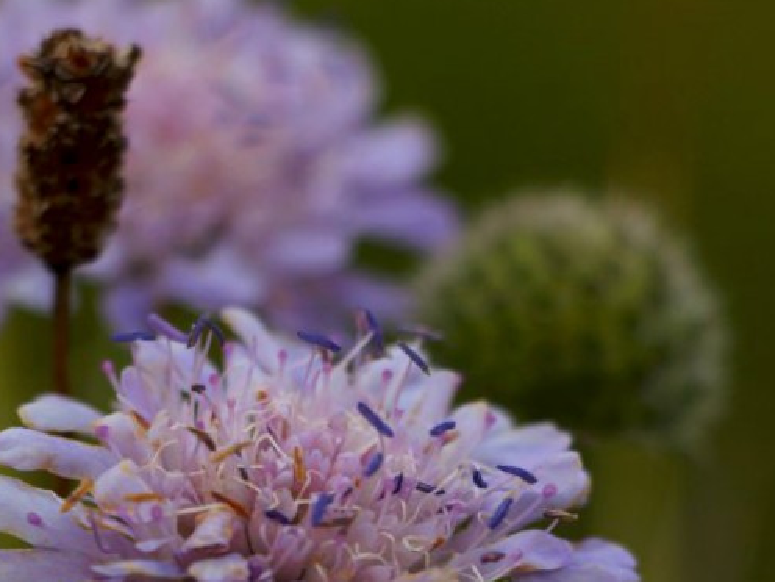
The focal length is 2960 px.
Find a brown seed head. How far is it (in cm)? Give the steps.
Position in the image: (72, 146)
Opposite edges: (60, 271), (82, 33)
Size in the image = sqrt((82 - 60)**2 + (271 - 33)**2) = 239 px
True size ~ 1.2 cm
Depth = focal length * true size / size in the image = 2960 * 1.2 / 239 = 14.9 cm
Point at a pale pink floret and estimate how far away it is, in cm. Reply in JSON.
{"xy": [310, 537], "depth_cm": 14.8}
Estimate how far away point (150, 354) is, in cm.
15.6
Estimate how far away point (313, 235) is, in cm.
22.2
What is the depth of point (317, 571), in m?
0.15
